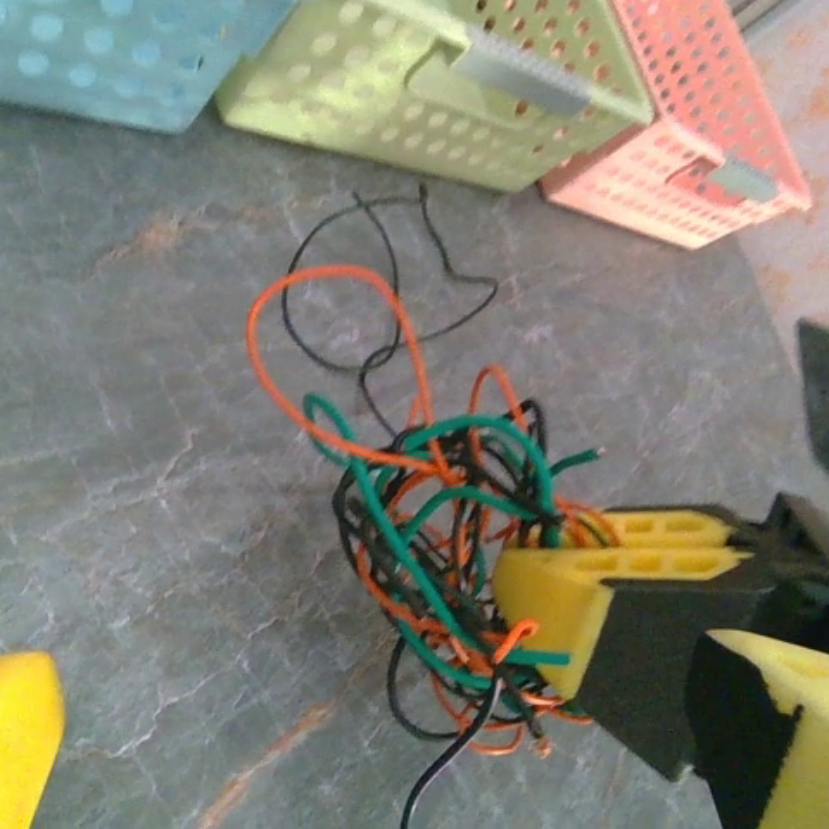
(1) How far are the pincers' tips from the pink basket near (x=703, y=173)?
A: 0.402 metres
B: 1.260 metres
C: 0.712 metres
Solution: A
(2) From the wrist cam's point of view, where is the green basket near (x=484, y=94) relative to the gripper's aim, horizontally and vertically?
A: right 0.045 metres and down 0.070 metres
B: left 0.045 metres and down 0.070 metres
C: left 0.045 metres and up 0.070 metres
D: right 0.045 metres and up 0.070 metres
Solution: D
(3) I need the approach-axis distance from the fingertips to the blue basket near (x=142, y=64).
A: 0.283 metres
B: 0.168 metres
C: 0.797 metres
D: 0.475 metres
Solution: B
(4) The blue basket near (x=142, y=64) is the target. How far do I shift sideways and vertically to align?
A: right 0.073 metres and down 0.079 metres
B: right 0.073 metres and up 0.079 metres
C: left 0.073 metres and up 0.079 metres
D: left 0.073 metres and down 0.079 metres
Solution: C
